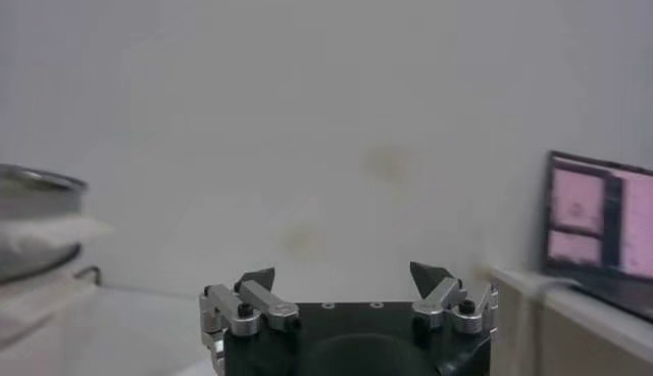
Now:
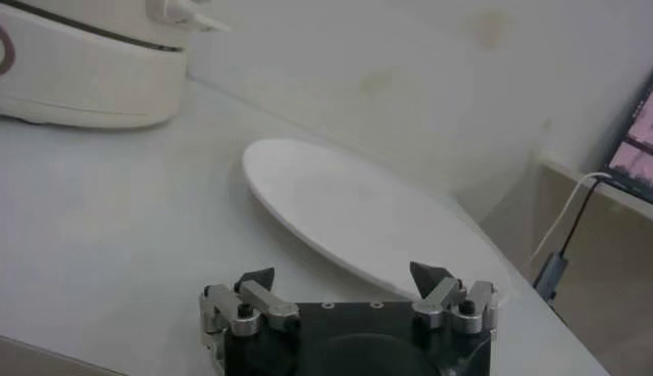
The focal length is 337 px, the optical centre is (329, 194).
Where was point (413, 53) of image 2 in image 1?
[325, 205]
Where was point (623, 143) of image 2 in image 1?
[552, 231]
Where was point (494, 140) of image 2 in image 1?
[432, 261]
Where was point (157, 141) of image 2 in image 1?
out of view
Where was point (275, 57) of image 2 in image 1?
[190, 244]
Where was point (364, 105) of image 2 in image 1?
[292, 265]
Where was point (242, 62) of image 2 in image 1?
[157, 258]
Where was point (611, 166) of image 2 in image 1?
[552, 255]
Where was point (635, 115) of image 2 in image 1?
[548, 203]
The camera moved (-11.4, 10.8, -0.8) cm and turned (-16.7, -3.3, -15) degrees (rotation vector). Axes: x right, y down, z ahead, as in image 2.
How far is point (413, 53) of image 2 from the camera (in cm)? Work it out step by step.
Match in image 1: (325, 205)
Lens distortion: small
Without the rotation = (325, 205) rotated by (16.7, 3.3, 15) degrees = (355, 107)
Disparity in x = 355 − 413 = -58 px
Pixels from centre = 355 − 329 = 26 px
Depth = (focal length × move right − pixels from centre × move ahead) / disparity = (337 × (-11.4) − 26 × (-0.8)) / (-58) = (-3841.8 − (-20.8)) / (-58) = -3821 / (-58) = 65.9 cm
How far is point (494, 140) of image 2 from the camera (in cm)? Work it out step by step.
Match in image 1: (432, 261)
Lens distortion: small
Without the rotation = (432, 261) rotated by (16.7, 3.3, 15) degrees = (442, 190)
Disparity in x = 442 − 494 = -52 px
Pixels from centre = 442 − 329 = 113 px
Depth = (focal length × move right − pixels from centre × move ahead) / disparity = (337 × (-11.4) − 113 × (-0.8)) / (-52) = (-3841.8 − (-90.4)) / (-52) = -3751.4 / (-52) = 72.1 cm
